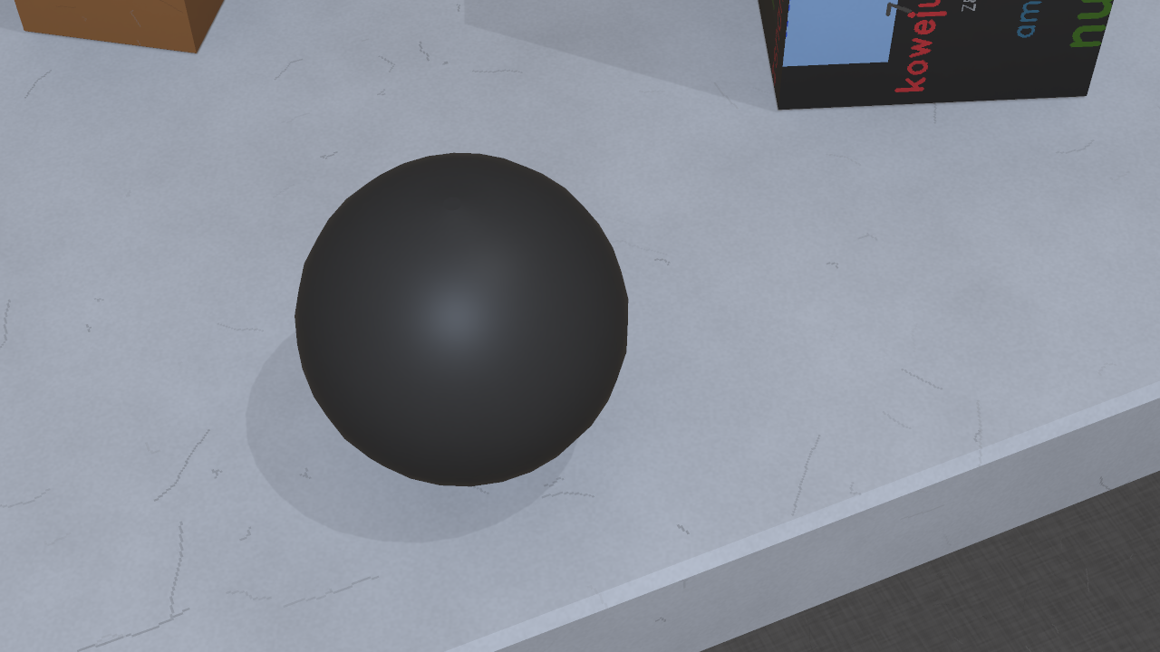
- distance camera to the ball at pixel column 461, row 320: 254 millimeters.
- the spot at column 167, row 484 camera range: 293 millimeters.
- deeper object, the spot at column 1090, row 33 vs the spot at column 546, row 193: The spot at column 1090, row 33.
- larger camera distance the spot at column 350, row 461 or the spot at column 461, row 352: The spot at column 350, row 461.
- the ball at pixel column 461, row 320–the spot at column 845, row 5 distance: 117 millimeters.
- Euclidean the spot at column 461, row 352–the spot at column 593, row 141: 100 millimeters.
- d(the spot at column 350, row 461, the spot at column 1090, row 33): 164 millimeters.
- distance camera to the spot at column 845, row 5: 329 millimeters.
